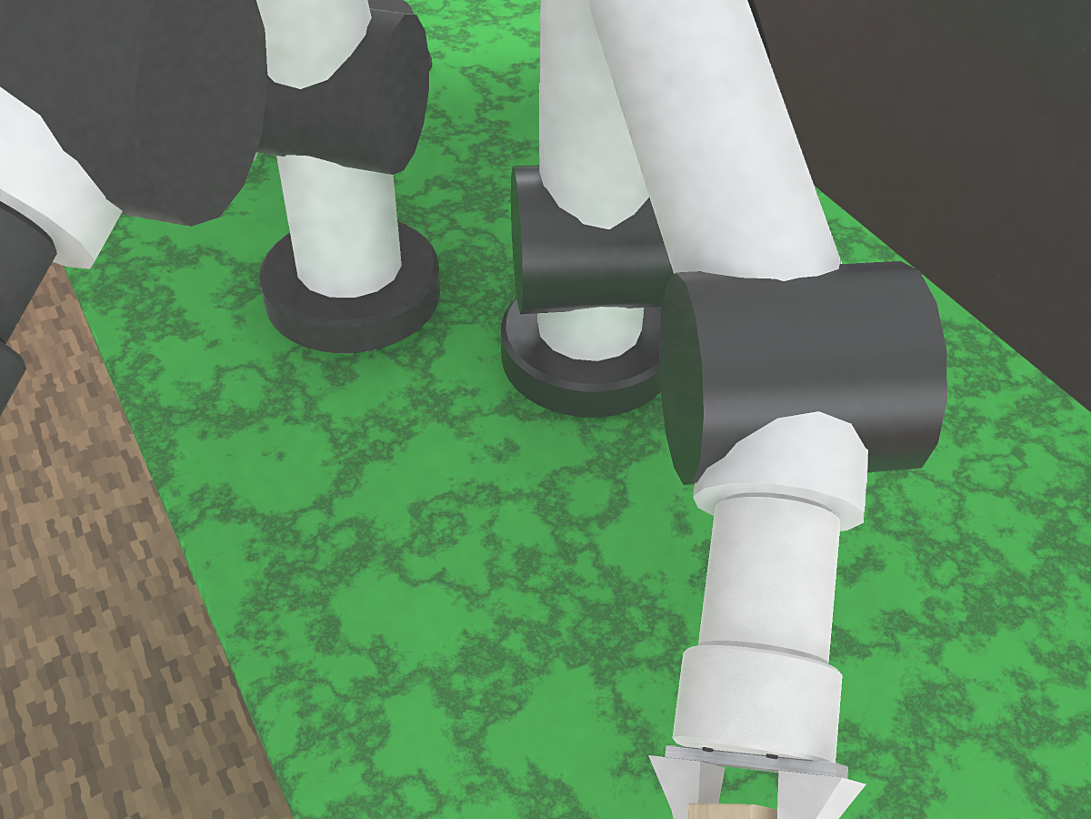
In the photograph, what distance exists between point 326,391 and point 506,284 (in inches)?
7.36

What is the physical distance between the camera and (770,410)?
20.12 inches

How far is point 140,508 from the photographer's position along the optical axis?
1.934 metres

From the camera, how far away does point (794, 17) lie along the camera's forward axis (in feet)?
4.615

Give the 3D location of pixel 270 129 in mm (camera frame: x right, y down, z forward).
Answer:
(-188, -191, 780)

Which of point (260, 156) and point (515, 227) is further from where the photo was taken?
point (260, 156)

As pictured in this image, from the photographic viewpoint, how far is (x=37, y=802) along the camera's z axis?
157.2 cm

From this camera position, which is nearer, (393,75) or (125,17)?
(125,17)

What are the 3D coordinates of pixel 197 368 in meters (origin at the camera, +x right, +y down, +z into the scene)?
(-0.270, -0.032, 0.886)

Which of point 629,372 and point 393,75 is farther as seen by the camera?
point 629,372

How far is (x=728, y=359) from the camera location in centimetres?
50.7

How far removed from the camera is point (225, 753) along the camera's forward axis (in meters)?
1.627

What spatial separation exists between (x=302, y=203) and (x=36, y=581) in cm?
125.2

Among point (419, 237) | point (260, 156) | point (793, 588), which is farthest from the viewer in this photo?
point (260, 156)

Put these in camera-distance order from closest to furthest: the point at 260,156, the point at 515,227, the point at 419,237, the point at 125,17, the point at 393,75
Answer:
the point at 125,17 < the point at 393,75 < the point at 515,227 < the point at 419,237 < the point at 260,156

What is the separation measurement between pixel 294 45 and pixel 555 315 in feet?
0.838

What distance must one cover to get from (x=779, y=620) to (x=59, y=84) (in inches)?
14.06

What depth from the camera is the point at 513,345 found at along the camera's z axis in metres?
0.859

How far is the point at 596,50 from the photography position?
0.683 m

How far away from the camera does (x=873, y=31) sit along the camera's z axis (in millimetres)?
1295

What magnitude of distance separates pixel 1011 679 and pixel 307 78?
58.8 centimetres

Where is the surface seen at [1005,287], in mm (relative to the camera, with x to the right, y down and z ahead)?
(504, -134, 1250)

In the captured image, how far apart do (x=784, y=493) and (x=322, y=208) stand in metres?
0.457
